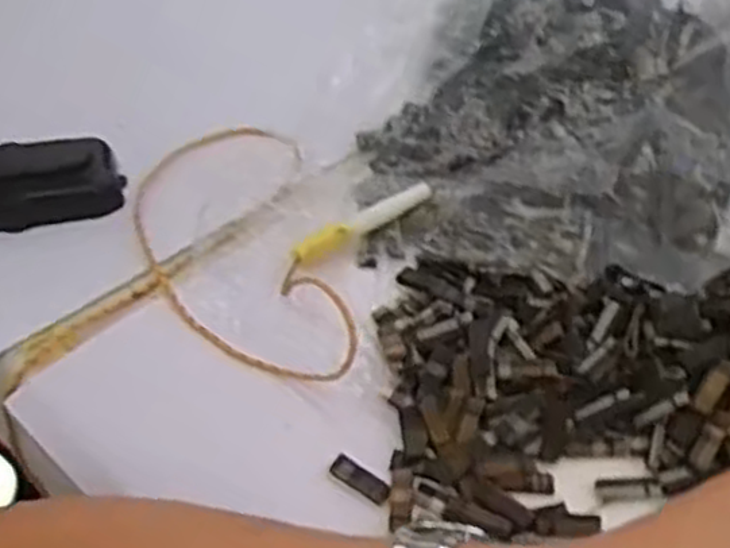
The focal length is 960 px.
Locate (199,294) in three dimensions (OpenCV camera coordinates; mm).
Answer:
(-83, 11, 488)

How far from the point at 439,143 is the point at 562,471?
0.646 ft

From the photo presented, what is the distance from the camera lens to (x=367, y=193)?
54.1cm

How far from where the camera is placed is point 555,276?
49.2 centimetres

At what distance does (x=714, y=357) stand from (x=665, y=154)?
11.8 cm

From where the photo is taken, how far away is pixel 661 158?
489 mm

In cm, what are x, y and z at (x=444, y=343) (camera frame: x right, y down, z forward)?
(3.8, 3.3, 45.5)

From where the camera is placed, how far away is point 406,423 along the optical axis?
438 millimetres

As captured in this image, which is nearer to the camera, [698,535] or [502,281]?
[698,535]

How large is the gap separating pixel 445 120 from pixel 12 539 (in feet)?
1.009

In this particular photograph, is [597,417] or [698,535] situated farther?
[597,417]

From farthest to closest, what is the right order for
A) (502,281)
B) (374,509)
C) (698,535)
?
(502,281)
(374,509)
(698,535)

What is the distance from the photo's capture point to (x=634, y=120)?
51.3cm

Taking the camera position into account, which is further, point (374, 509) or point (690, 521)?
point (374, 509)

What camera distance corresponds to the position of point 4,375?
46.3 centimetres

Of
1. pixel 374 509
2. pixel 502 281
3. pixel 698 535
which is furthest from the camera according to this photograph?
pixel 502 281

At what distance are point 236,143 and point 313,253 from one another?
97mm

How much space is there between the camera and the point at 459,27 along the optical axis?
584mm

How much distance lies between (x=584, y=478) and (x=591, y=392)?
1.56 inches

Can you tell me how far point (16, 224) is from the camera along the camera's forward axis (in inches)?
20.93

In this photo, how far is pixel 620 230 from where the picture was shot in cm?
50.7

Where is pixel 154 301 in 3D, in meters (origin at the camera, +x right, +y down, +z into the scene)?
(-0.104, 0.014, 0.486)

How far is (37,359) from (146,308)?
0.055 metres
